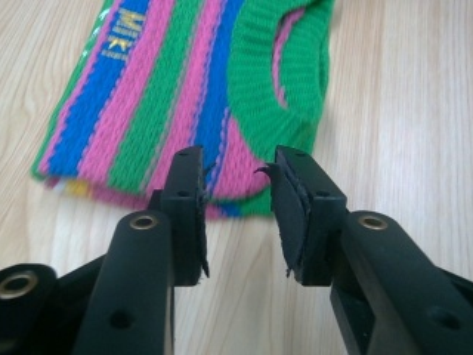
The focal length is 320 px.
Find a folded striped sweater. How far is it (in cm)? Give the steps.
Pixel: (198, 95)
Endpoints: (62, 95), (321, 111)
Size in pixels = sqrt((321 - 62)^2 + (111 - 95)^2) = 259 px
Actual size: about 14.3 cm
Depth = focal length * actual size / size in pixels = 320 * 14.3 / 259 = 17.7 cm
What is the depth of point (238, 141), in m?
0.153
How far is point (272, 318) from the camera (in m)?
0.130
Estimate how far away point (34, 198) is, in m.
0.170
